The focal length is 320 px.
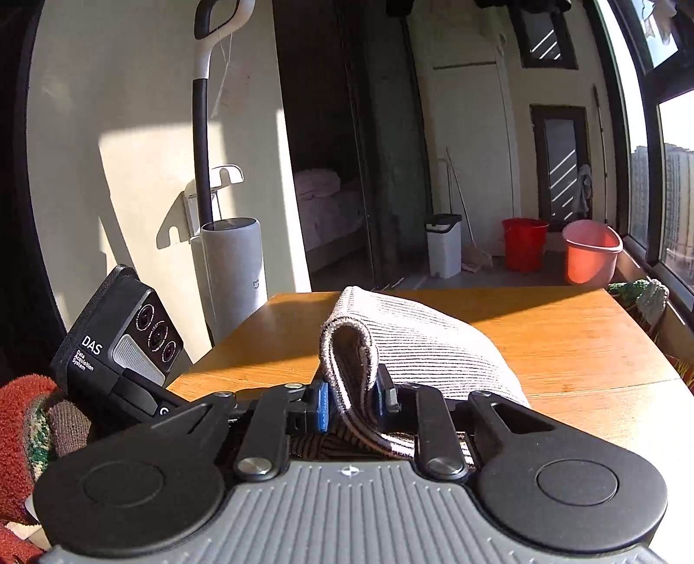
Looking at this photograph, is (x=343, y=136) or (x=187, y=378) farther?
(x=343, y=136)

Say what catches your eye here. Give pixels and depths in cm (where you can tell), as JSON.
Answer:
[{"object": "red bucket", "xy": [522, 242], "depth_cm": 194.3}, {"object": "table", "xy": [563, 338], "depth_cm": 32.9}, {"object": "pink bucket", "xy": [590, 256], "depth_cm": 149.0}, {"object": "striped garment", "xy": [417, 343]}, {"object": "white bin", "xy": [445, 249], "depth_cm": 200.6}, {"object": "white vacuum stand", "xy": [229, 269], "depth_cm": 52.3}]

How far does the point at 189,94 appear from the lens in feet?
2.034

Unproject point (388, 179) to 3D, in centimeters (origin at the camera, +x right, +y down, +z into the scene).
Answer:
(22.1, -65.7, 174.5)

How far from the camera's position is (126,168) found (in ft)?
1.739

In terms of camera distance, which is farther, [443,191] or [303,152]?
[443,191]

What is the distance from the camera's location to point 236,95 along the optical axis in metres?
0.745

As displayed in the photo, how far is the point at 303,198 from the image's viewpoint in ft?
6.757

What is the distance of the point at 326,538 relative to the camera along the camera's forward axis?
1.70 inches

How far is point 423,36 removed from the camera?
1.915 m

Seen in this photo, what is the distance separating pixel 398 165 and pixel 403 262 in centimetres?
81.4

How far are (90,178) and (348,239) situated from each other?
2.198 meters

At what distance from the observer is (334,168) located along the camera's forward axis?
232.6 cm

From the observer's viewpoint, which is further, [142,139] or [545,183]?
[545,183]

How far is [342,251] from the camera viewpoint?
8.338 feet

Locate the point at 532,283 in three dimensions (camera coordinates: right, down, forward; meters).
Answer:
(1.156, -0.080, 1.812)

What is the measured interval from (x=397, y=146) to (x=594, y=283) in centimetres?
171.6

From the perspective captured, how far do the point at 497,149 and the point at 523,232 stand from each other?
69.3cm
